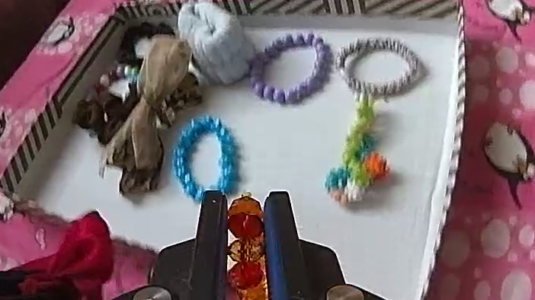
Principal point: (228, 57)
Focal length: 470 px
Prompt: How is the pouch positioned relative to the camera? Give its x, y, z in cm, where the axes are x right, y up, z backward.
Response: -8.2, -9.1, -23.3

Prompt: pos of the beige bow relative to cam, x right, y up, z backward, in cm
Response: -6.5, -2.4, -34.6

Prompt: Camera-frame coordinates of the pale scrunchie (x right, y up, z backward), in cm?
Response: -1.1, 3.6, -35.4

